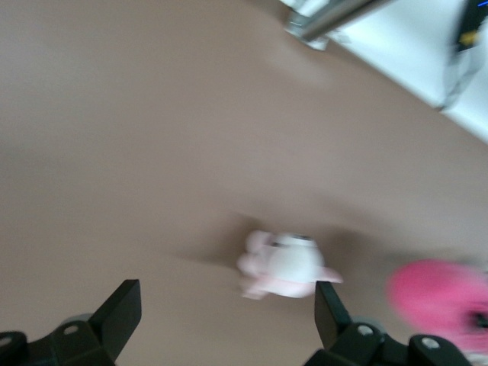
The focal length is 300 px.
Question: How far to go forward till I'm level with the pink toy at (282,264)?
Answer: 0.327 m

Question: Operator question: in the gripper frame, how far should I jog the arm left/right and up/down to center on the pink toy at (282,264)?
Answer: 0.071 m to the right, then 0.100 m down

